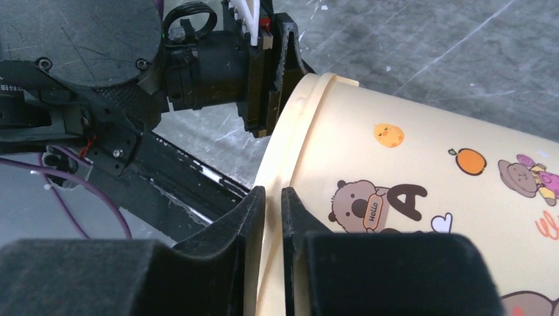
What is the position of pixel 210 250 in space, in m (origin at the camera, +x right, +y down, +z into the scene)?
(-0.018, 0.023, 0.068)

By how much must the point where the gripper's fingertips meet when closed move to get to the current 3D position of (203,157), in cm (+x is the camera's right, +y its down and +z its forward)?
(-10.8, -1.8, 25.1)

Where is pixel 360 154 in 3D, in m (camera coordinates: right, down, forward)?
(0.038, -0.001, 0.143)

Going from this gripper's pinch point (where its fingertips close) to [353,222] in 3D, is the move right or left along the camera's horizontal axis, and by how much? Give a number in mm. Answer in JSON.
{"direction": "right", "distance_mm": 38}

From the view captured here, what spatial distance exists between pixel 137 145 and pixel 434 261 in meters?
0.45

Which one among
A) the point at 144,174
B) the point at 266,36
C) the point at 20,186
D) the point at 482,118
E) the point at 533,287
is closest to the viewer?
the point at 533,287

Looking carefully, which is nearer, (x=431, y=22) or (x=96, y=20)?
(x=96, y=20)

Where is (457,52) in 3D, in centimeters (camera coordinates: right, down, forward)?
(20.5, -12.4, 33.8)

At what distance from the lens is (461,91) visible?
13.33 inches

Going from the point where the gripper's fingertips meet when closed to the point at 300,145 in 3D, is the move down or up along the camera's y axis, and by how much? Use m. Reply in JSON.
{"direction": "up", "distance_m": 0.025}

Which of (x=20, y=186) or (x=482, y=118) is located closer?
(x=482, y=118)

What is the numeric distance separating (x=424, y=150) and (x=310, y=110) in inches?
2.41

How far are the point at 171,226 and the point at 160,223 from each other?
0.71 inches

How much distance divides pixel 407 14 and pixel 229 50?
0.830ft

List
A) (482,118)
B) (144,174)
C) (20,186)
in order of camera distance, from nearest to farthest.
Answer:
(482,118), (144,174), (20,186)

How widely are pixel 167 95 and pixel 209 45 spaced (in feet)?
0.15

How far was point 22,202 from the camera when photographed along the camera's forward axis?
454mm

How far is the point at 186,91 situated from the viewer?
0.21 metres

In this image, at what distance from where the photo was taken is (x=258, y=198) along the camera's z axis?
0.12 m

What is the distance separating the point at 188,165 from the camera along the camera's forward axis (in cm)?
40.3

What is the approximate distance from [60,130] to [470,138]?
0.824 ft

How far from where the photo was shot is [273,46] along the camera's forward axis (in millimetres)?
203

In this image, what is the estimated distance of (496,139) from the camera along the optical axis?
5.86 inches

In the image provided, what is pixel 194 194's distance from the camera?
1.320 ft

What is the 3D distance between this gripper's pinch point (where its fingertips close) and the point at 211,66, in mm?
110

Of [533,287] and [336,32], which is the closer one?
[533,287]

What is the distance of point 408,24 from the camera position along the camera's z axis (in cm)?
34.5
